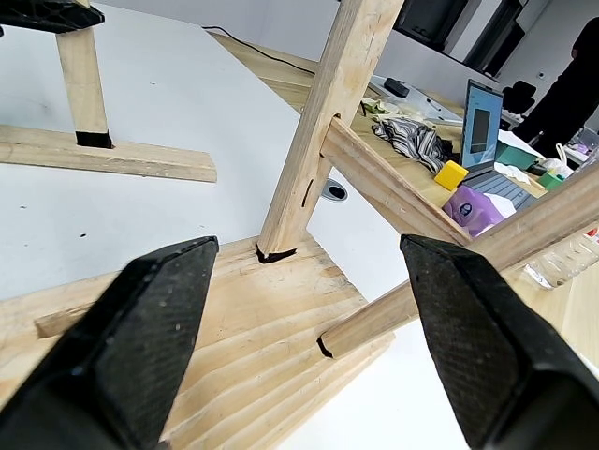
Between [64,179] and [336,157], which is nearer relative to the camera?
[336,157]

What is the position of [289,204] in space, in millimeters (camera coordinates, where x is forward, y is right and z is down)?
(214, -11, -23)

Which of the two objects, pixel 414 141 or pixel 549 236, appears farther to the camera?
pixel 414 141

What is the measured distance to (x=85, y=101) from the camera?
254 millimetres

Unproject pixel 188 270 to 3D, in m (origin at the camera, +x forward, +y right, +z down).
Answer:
(0.079, -0.032, 0.010)

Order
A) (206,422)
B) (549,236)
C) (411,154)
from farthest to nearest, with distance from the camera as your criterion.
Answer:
(411,154) > (206,422) > (549,236)

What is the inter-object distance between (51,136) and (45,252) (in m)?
0.135

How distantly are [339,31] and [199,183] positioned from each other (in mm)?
225

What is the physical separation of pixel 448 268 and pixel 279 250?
0.595 feet

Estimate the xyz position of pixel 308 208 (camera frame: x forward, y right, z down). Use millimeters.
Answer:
(229, 3, -22)

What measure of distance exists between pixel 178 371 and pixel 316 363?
13.9 centimetres

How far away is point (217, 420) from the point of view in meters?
0.152

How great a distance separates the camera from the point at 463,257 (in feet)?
0.233

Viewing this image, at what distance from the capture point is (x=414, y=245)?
96 mm

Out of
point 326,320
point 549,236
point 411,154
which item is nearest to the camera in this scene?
point 549,236

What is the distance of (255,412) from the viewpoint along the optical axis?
16.1 cm

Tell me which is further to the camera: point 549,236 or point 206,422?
point 206,422

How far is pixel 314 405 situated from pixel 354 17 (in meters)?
0.225

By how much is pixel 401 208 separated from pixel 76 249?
23.6 centimetres

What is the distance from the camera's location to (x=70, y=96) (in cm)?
24.7

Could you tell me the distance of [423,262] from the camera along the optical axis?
0.087 meters

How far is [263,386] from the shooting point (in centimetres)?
17.3

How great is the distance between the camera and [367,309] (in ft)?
0.597
